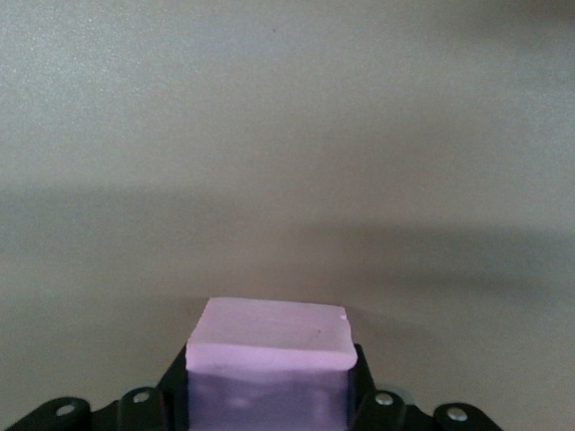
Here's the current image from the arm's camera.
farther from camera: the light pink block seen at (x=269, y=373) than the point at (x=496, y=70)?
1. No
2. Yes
1
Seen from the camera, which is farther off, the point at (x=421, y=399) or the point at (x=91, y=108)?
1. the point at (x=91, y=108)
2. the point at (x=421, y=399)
2
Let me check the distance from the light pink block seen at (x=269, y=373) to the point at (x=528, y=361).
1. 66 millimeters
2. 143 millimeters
2
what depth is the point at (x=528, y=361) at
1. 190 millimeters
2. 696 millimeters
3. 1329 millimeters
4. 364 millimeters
1
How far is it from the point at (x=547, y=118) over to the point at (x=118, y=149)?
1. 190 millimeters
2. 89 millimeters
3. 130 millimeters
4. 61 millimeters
1
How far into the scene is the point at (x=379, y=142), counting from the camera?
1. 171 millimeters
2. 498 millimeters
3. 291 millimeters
1
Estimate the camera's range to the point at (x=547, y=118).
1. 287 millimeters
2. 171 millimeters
2
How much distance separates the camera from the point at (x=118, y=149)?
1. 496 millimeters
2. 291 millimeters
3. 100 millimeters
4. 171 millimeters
4
